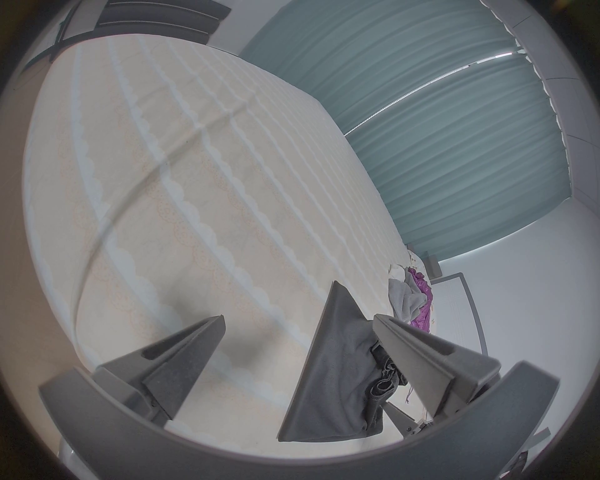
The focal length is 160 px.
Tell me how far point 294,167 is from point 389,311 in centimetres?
50.1

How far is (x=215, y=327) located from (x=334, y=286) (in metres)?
0.214

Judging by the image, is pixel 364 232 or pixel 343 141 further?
pixel 343 141

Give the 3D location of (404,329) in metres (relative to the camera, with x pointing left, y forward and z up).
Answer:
(-0.050, 0.062, -0.042)

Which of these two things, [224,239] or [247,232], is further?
[247,232]

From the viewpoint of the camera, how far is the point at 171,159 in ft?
0.455

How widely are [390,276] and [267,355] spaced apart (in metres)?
0.548

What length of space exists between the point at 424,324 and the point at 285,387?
0.778 metres

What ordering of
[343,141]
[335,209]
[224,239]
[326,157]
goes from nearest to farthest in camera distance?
[224,239] < [335,209] < [326,157] < [343,141]

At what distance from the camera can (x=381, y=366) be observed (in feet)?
0.848

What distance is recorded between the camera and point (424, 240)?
1.532 metres

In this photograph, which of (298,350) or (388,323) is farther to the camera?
(298,350)

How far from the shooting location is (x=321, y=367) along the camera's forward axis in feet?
0.572

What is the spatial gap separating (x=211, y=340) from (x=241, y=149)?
0.255 m

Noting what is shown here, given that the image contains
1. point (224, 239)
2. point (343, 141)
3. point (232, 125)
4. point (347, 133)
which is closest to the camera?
point (224, 239)

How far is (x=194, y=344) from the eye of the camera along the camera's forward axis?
6.1cm

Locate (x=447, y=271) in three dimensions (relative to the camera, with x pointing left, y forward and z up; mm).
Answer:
(-1590, 1338, -337)

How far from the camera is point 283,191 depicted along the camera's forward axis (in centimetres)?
26.8

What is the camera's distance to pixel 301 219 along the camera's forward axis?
27.4 centimetres

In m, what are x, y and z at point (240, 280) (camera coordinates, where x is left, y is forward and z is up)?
(0.061, 0.160, -0.041)

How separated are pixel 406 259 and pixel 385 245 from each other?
551mm

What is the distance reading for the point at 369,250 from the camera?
0.483 m

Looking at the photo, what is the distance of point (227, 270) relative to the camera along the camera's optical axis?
0.504 ft
